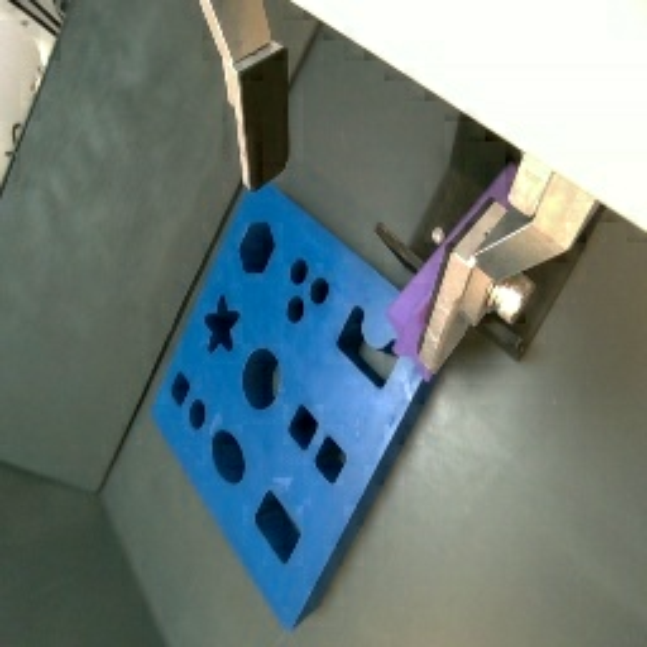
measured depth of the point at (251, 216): 399 millimeters.
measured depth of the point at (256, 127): 157 millimeters.
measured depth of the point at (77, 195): 435 millimeters.
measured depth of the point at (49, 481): 510 millimeters.
